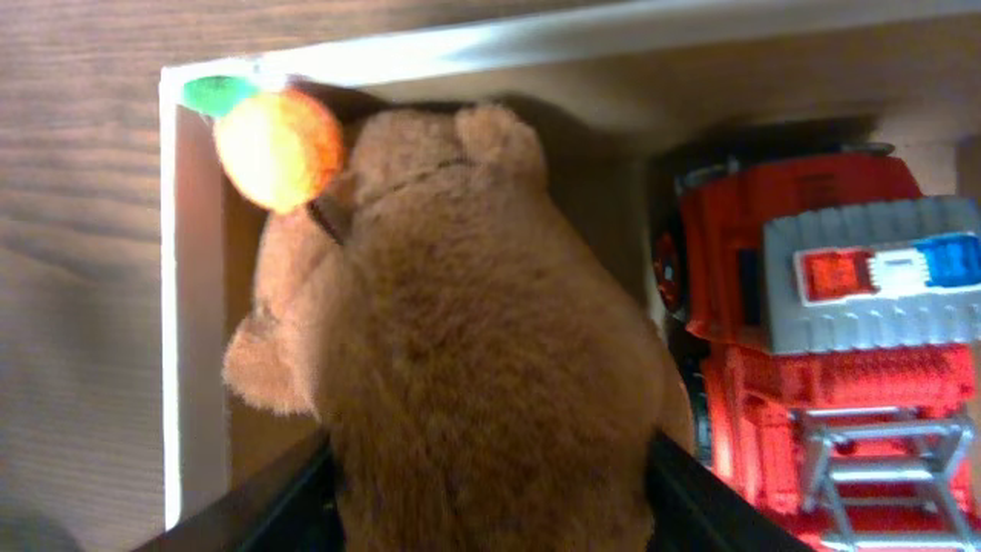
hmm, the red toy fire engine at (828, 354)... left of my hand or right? Right
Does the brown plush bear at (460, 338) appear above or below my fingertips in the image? Above
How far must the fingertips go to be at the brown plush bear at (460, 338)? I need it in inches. 1.1 in
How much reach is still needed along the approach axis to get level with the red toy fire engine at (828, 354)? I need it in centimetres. 1.6 cm
